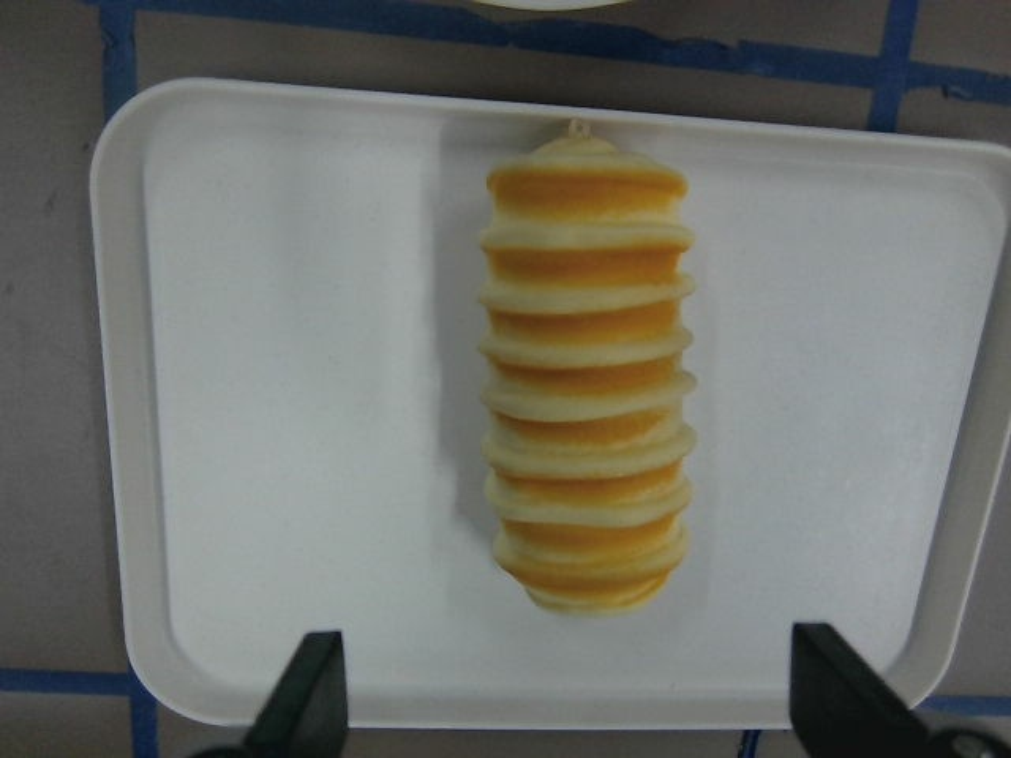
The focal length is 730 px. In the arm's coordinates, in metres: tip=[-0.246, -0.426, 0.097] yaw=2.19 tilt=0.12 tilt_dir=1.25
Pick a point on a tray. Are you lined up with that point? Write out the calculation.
Tray: pixel (293, 267)
Where the gripper would land: (532, 524)
Gap right in the image ≈ -0.073 m
Gap up in the image ≈ 0.079 m
Image right, in the arm's axes = (cos(yaw), sin(yaw)) = (cos(2.19), sin(2.19)) = (-0.580, 0.814)
Image up, in the arm's axes = (-sin(yaw), cos(yaw)) = (-0.814, -0.580)
Move = gap right × image right + gap up × image up = -0.073 × (-0.580, 0.814) + 0.079 × (-0.814, -0.580) = (-0.022, -0.105) m
Goal = tip + move = (-0.246, -0.426) + (-0.022, -0.105) = (-0.268, -0.531) m
Distance to move = √((-0.022)² + (-0.105)²) = 0.107 m
Lined up (within 0.02 m)? 0.107 ≥ 0.02, so no
